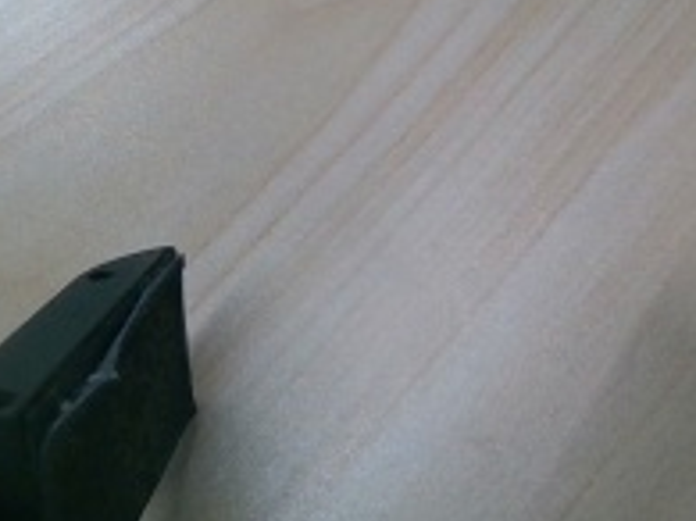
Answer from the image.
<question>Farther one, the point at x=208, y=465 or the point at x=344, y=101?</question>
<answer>the point at x=344, y=101</answer>
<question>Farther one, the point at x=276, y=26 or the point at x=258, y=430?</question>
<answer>the point at x=276, y=26</answer>
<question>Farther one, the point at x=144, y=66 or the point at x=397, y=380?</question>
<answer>the point at x=144, y=66</answer>
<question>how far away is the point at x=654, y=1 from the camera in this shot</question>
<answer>approximately 5.3 inches</answer>
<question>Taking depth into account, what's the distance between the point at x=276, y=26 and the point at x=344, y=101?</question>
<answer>approximately 0.8 inches</answer>
